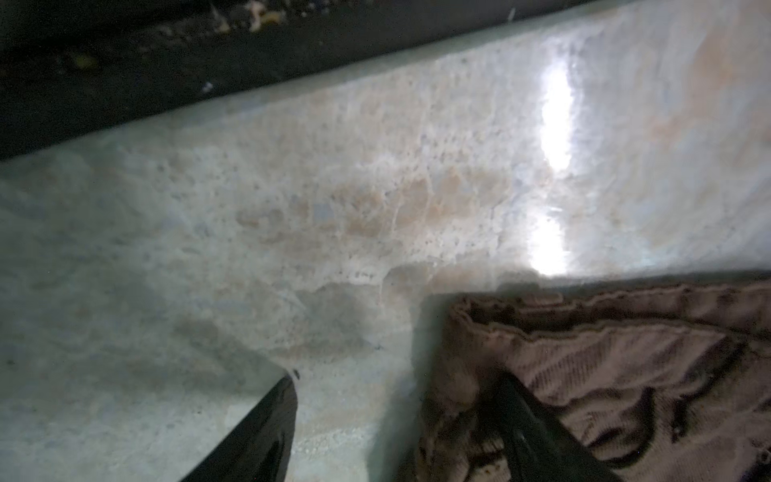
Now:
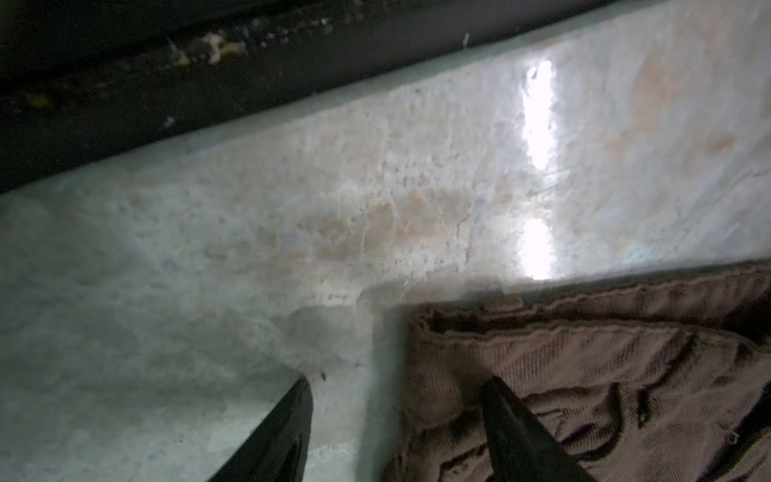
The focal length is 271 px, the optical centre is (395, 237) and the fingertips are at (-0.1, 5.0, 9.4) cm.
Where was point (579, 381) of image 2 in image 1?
[614, 381]
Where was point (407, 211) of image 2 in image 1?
[442, 189]
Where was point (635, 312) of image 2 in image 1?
[677, 313]
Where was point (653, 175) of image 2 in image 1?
[702, 166]
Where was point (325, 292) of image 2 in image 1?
[353, 269]
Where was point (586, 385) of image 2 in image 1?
[620, 386]
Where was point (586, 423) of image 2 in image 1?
[613, 427]
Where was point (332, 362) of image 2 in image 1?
[354, 342]
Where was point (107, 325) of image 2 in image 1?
[137, 288]
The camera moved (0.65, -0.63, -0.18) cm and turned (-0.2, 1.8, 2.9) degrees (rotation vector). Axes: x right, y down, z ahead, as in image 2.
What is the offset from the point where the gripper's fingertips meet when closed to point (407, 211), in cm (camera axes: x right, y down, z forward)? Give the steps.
Same point in image 1: (442, 189)
Lens distortion: small
Without the rotation = (442, 189) rotated by (0.2, -1.8, -2.9) degrees = (431, 186)
Disparity in y = 186 − 211 = -25 px
Pixels from centre = 186 − 237 = -51 px
Depth = (focal length × move down − pixels from centre × move ahead) ÷ disparity = (271 × (-0.63) − (-51) × (-0.18)) ÷ (-25) = (-170.73 − 9.18) ÷ (-25) = -179.91 ÷ (-25) = 7.2 cm
Right of the camera = (x − centre x) × depth ÷ focal length = (407 − 395) × 7.2 ÷ 271 = 0.3 cm
Down from the camera = (y − centre y) × depth ÷ focal length = (211 − 237) × 7.2 ÷ 271 = -0.7 cm
From the fingertips = (right, down, depth) − fingertips = (0.3, -0.7, 7.2) − (-0.1, 5.0, 9.4) = (0.4, -5.7, -2.2) cm
If I closed now, would that point be between the fingertips? no
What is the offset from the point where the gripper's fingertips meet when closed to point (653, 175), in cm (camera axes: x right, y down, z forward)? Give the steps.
Same point in image 1: (702, 166)
Lens distortion: small
Without the rotation = (702, 166) rotated by (0.2, -1.8, -2.9) degrees = (680, 153)
Disparity in x = 680 − 653 = 27 px
Pixels from centre = 680 − 395 = 285 px
Depth = (focal length × move right − pixels from centre × move ahead) ÷ disparity = (271 × 0.65 − 285 × (-0.18)) ÷ 27 = (176.15 − (-51.3)) ÷ 27 = 227.45 ÷ 27 = 8.4 cm
Right of the camera = (x − centre x) × depth ÷ focal length = (653 − 395) × 8.4 ÷ 271 = 8.0 cm
Down from the camera = (y − centre y) × depth ÷ focal length = (175 − 237) × 8.4 ÷ 271 = -1.9 cm
From the fingertips = (right, down, depth) − fingertips = (8.0, -1.9, 8.4) − (-0.1, 5.0, 9.4) = (8.1, -6.9, -1.0) cm
If I closed now, would that point be between the fingertips? no
